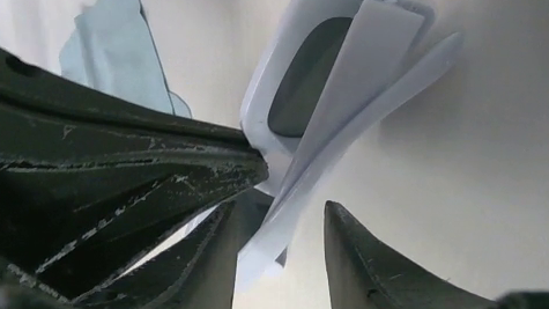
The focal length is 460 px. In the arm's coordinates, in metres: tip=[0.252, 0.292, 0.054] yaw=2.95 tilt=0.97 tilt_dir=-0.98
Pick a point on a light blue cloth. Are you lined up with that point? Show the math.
Light blue cloth: at (110, 53)
Spot straight below the gripper: (347, 176)
Offset right in the image ~ -0.177 m
Offset up in the image ~ 0.040 m
Image right, in the arm's axes = (cos(yaw), sin(yaw)) = (cos(2.95), sin(2.95)) = (-0.982, 0.190)
Image up, in the arm's axes = (-sin(yaw), cos(yaw)) = (-0.190, -0.982)
Move = offset right * image right + offset up * image up = -0.177 * (-0.982, 0.190) + 0.040 * (-0.190, -0.982) = (0.166, -0.073) m
Target = tip + move = (0.252, 0.292) + (0.166, -0.073) = (0.418, 0.219) m
Length of the move = sqrt(0.166**2 + (-0.073)**2) = 0.181 m
Lined up (within 0.02 m)? 0.181 >= 0.02, so no
